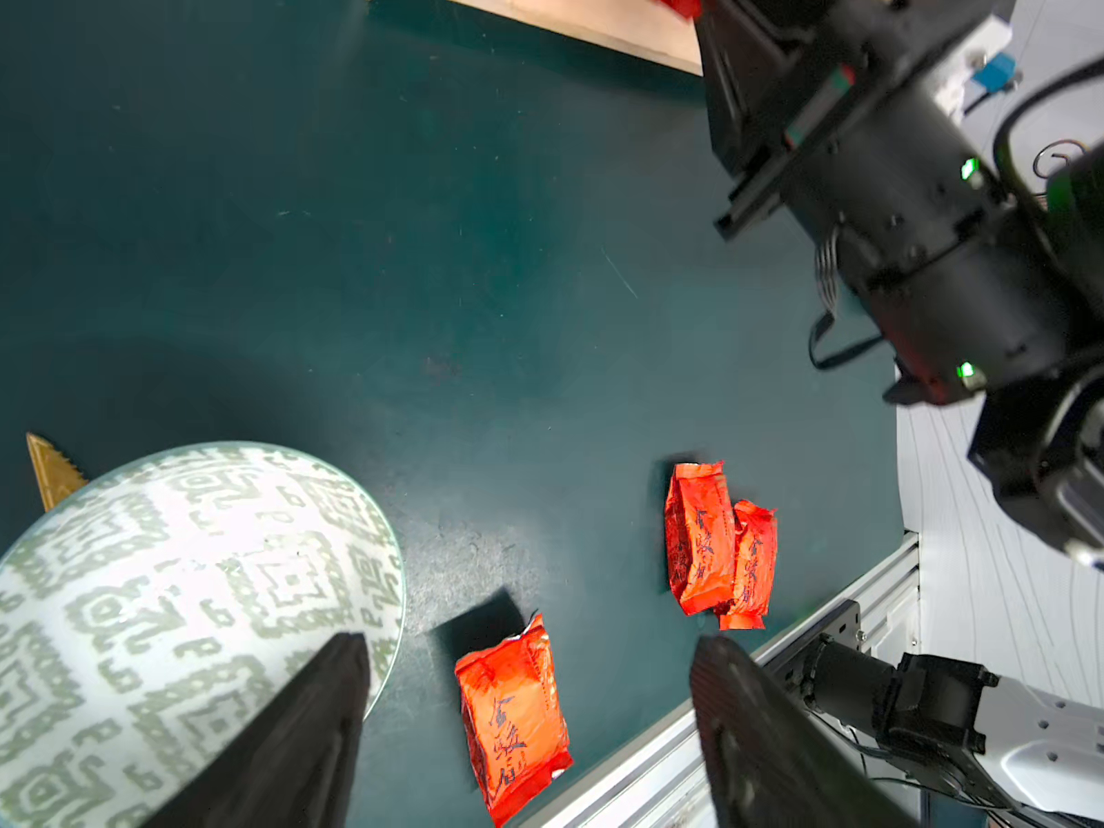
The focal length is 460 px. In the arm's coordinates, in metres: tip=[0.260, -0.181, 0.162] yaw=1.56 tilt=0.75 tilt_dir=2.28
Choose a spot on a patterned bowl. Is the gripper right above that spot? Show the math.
Patterned bowl: at (169, 593)
Spot straight below the gripper: (387, 546)
Offset right in the image: about -0.067 m
Offset up in the image: about -0.016 m
Image right, in the arm's axes = (cos(yaw), sin(yaw)) = (cos(1.56), sin(1.56)) = (0.011, 1.000)
Image up, in the arm's axes = (-sin(yaw), cos(yaw)) = (-1.000, 0.011)
Move = offset right * image right + offset up * image up = -0.067 * (0.011, 1.000) + (-0.016) * (-1.000, 0.011) = (0.015, -0.067) m
Target = tip + move = (0.260, -0.181) + (0.015, -0.067) = (0.275, -0.248) m
Length of the move = sqrt(0.015^2 + (-0.067)^2) = 0.069 m
Lined up (within 0.02 m)? 0.069 >= 0.02, so no
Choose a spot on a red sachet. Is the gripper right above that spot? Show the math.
Red sachet: at (514, 720)
Spot straight below the gripper: (387, 546)
Offset right in the image: about 0.074 m
Offset up in the image: about -0.104 m
Image right, in the arm's axes = (cos(yaw), sin(yaw)) = (cos(1.56), sin(1.56)) = (0.011, 1.000)
Image up, in the arm's axes = (-sin(yaw), cos(yaw)) = (-1.000, 0.011)
Move = offset right * image right + offset up * image up = 0.074 * (0.011, 1.000) + (-0.104) * (-1.000, 0.011) = (0.105, 0.073) m
Target = tip + move = (0.260, -0.181) + (0.105, 0.073) = (0.365, -0.108) m
Length of the move = sqrt(0.105^2 + 0.073^2) = 0.128 m
Lined up (within 0.02 m)? 0.128 >= 0.02, so no
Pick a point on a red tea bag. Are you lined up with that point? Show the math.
Red tea bag: at (757, 527)
Spot straight below the gripper: (387, 546)
Offset right in the image: about 0.305 m
Offset up in the image: about -0.045 m, ignoring height (the point only appears above the landing spot because of the viewpoint)
Image right, in the arm's axes = (cos(yaw), sin(yaw)) = (cos(1.56), sin(1.56)) = (0.011, 1.000)
Image up, in the arm's axes = (-sin(yaw), cos(yaw)) = (-1.000, 0.011)
Move = offset right * image right + offset up * image up = 0.305 * (0.011, 1.000) + (-0.045) * (-1.000, 0.011) = (0.048, 0.305) m
Target = tip + move = (0.260, -0.181) + (0.048, 0.305) = (0.308, 0.124) m
Length of the move = sqrt(0.048^2 + 0.305^2) = 0.309 m
Lined up (within 0.02 m)? 0.309 >= 0.02, so no
